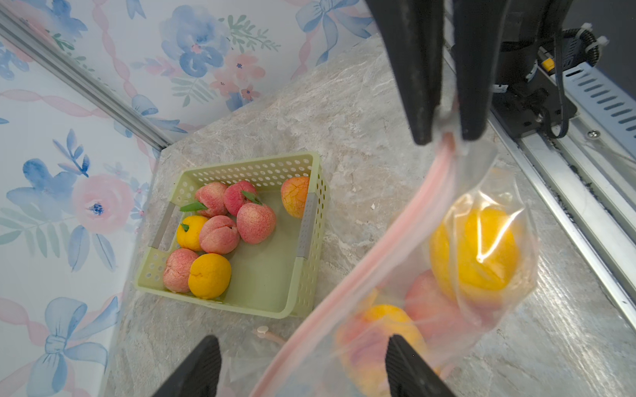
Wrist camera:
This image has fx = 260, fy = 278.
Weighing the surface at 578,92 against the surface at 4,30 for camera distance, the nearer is the surface at 578,92.
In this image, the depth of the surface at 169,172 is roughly 63.1 cm.
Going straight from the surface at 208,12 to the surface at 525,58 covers 55.4 cm.
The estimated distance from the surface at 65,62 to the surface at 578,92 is 92.0 cm.
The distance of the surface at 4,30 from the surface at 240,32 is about 44.4 cm.
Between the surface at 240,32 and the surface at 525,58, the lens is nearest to the surface at 525,58.
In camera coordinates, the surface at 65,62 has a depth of 53.9 cm.
